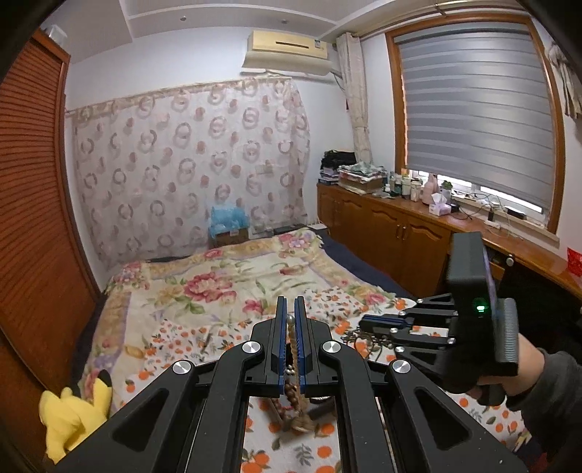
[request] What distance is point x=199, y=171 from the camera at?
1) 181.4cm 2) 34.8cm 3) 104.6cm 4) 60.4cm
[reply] 1) 181.4cm
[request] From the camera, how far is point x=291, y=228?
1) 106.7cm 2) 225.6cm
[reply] 2) 225.6cm
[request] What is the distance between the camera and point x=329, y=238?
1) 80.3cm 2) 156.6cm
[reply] 2) 156.6cm
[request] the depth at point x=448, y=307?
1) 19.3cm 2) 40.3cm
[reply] 1) 19.3cm
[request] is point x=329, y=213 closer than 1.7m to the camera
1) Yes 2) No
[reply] 2) No
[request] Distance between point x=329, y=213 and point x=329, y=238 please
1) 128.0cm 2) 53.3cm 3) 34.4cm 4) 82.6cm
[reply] 4) 82.6cm
